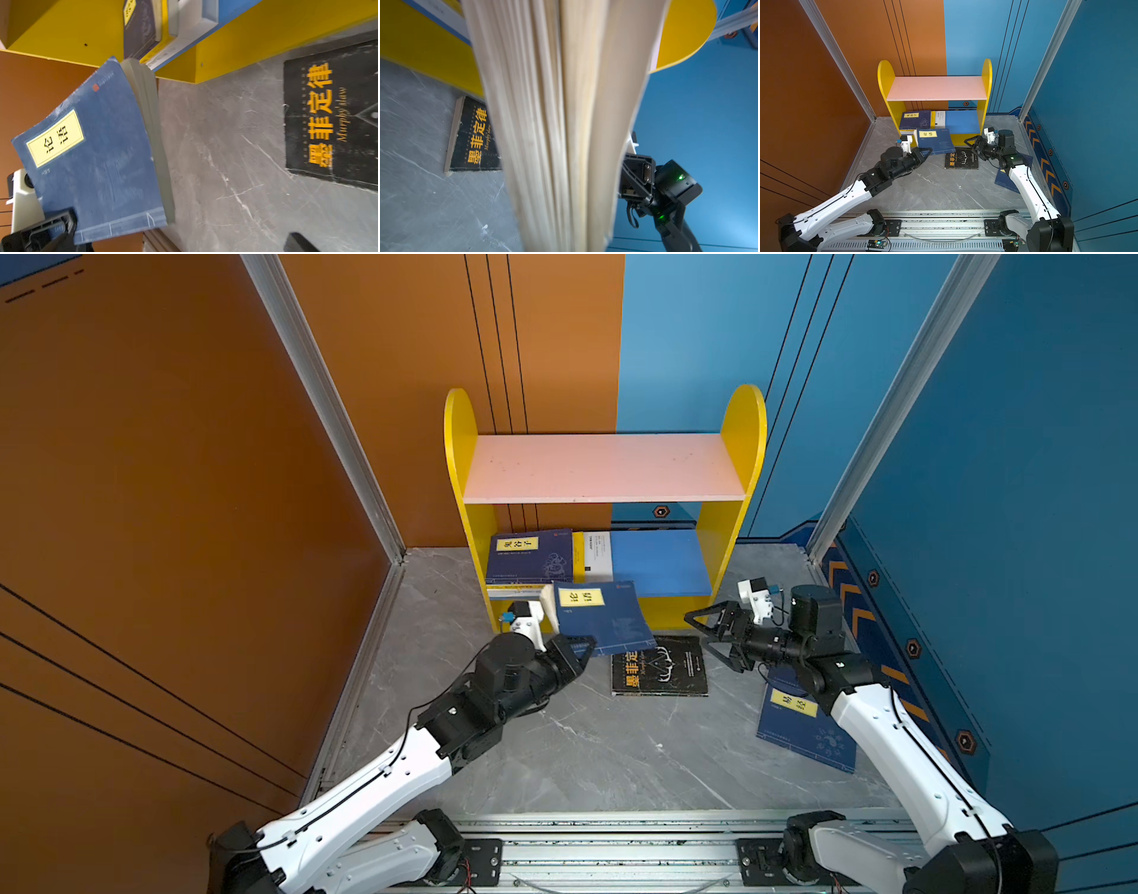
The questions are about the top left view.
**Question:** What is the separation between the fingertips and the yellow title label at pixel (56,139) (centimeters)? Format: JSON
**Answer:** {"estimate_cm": 19.7}

